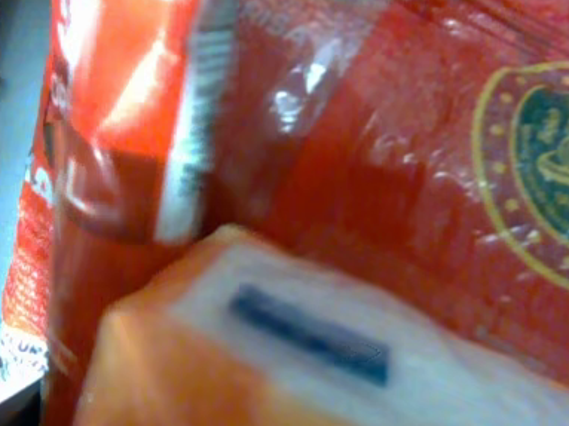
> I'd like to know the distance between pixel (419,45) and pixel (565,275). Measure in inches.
Around 1.5 inches
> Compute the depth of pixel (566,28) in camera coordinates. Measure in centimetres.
Around 6.7 centimetres
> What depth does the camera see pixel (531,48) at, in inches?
Around 2.6 inches
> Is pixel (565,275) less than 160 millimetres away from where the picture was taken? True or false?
True
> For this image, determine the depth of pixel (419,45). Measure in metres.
Around 0.066 metres
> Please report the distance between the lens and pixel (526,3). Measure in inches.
Around 2.6 inches
